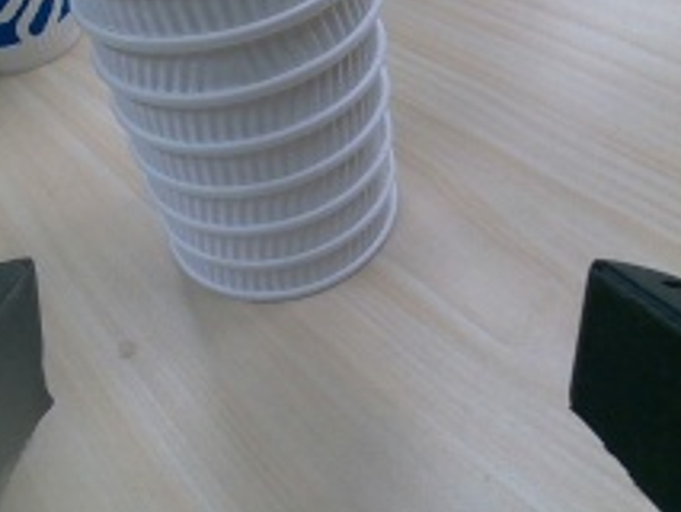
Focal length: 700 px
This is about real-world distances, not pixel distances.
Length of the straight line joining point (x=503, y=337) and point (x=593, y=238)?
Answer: About 46 mm.
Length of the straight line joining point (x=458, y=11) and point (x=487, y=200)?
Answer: About 116 mm.
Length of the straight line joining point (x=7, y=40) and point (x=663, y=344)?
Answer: About 321 mm.
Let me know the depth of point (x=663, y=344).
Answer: About 85 mm.
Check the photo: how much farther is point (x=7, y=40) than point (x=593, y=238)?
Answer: About 95 mm.
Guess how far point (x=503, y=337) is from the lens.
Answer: About 198 mm.
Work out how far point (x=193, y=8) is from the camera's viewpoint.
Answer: About 143 mm.
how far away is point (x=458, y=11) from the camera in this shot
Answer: About 309 mm.
